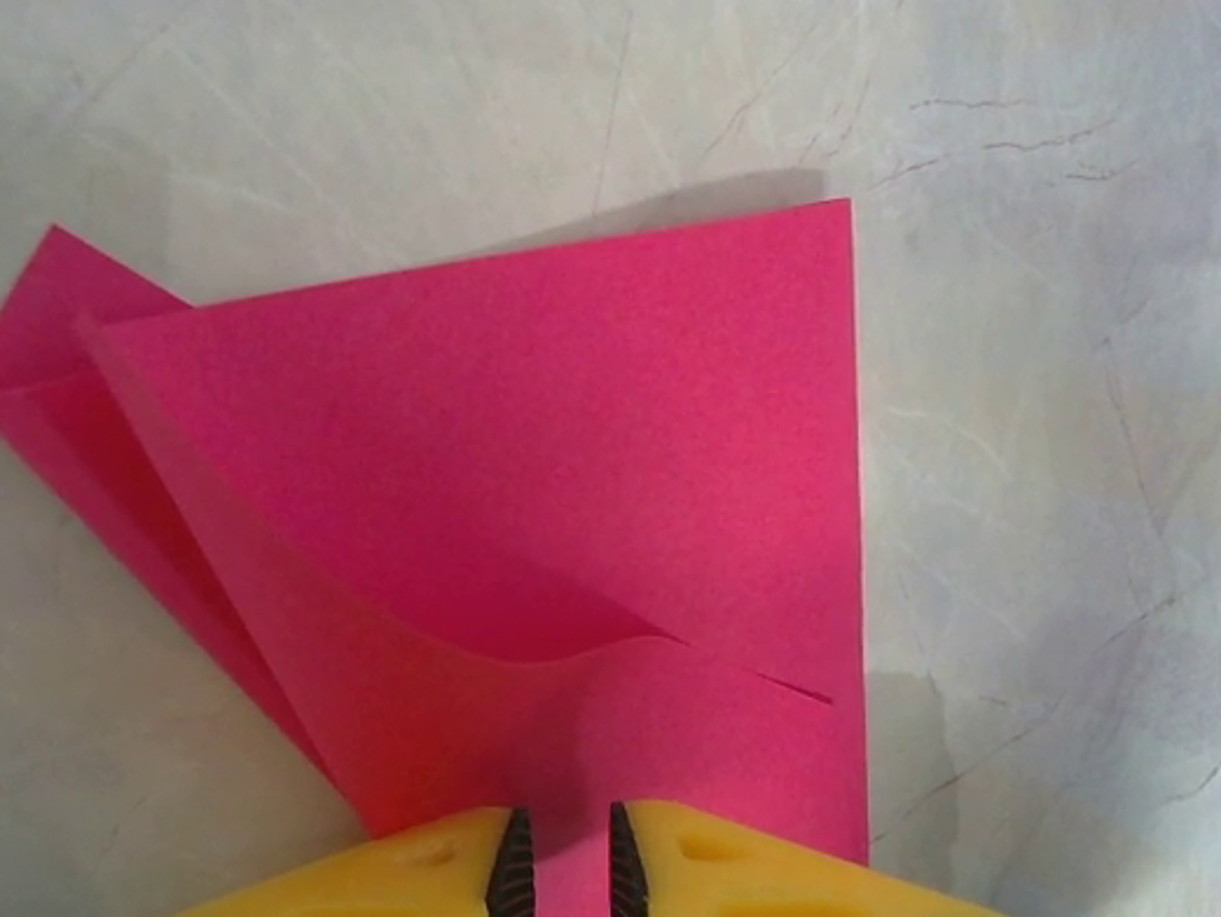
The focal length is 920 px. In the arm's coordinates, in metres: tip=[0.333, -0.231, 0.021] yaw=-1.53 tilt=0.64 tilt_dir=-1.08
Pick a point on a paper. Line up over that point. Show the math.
Paper: at (525, 473)
Spot straight below the gripper: (550, 834)
Offset right in the image ≈ -0.003 m
Offset up in the image ≈ 0.039 m
Image right, in the arm's axes = (cos(yaw), sin(yaw)) = (cos(-1.53), sin(-1.53)) = (0.041, -0.999)
Image up, in the arm's axes = (-sin(yaw), cos(yaw)) = (0.999, 0.041)
Move = offset right × image right + offset up × image up = -0.003 × (0.041, -0.999) + 0.039 × (0.999, 0.041) = (0.039, 0.005) m
Goal = tip + move = (0.333, -0.231) + (0.039, 0.005) = (0.372, -0.226) m
Length of the move = √(0.039² + 0.005²) = 0.039 m
Lined up to begin with (within 0.02 m)? 0.039 ≥ 0.02, so no
